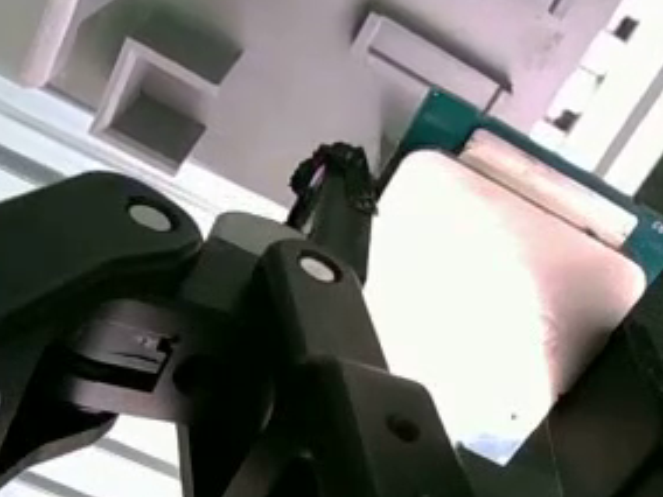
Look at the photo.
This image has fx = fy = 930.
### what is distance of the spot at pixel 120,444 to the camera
17.7 inches

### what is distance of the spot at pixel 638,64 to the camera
13.5 inches

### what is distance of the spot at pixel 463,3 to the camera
13.1 inches

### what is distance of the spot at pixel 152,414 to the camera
4.3 inches

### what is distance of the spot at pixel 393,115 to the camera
13.9 inches

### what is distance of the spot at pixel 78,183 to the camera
4.3 inches

